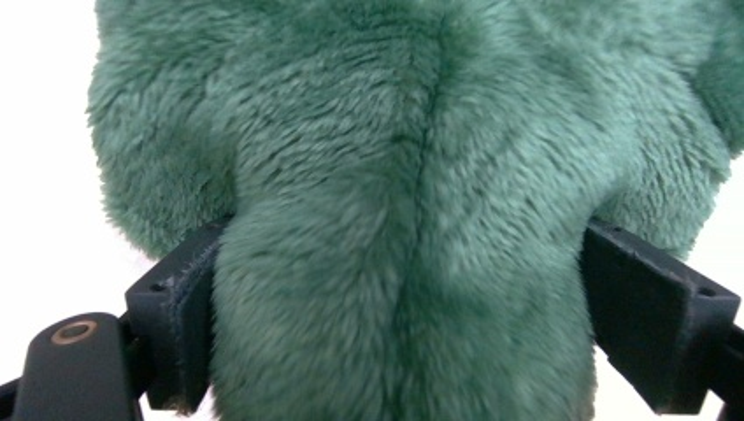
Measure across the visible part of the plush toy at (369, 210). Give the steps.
Actual span ≈ 14.9 cm
Endpoints: (107, 210), (711, 210)
Span in the image = 711 − 107 = 604 px
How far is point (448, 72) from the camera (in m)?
0.080
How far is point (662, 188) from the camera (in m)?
0.093
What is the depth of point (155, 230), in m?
0.093
